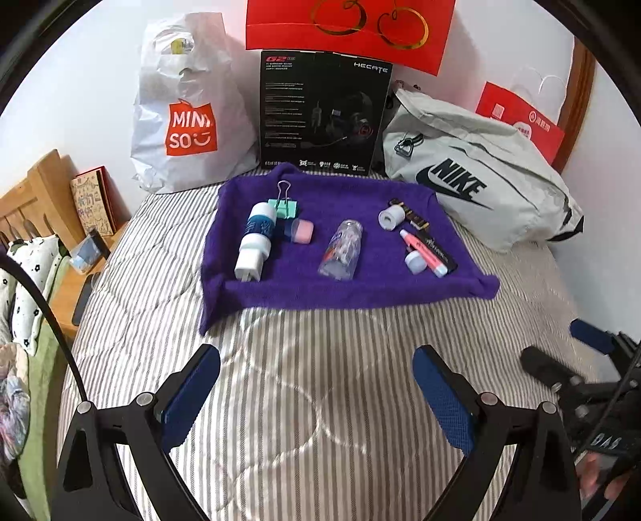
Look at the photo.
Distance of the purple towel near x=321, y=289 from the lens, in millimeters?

Around 245 mm.

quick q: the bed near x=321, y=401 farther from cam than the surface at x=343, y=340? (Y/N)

N.

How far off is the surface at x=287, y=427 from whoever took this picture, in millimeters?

Approximately 190 mm.

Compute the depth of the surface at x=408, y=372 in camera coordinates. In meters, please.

Looks like 0.229 m.

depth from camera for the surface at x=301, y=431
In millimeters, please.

The camera is 188 mm from the surface at x=301, y=431.

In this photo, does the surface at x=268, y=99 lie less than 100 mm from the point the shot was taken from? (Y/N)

N.

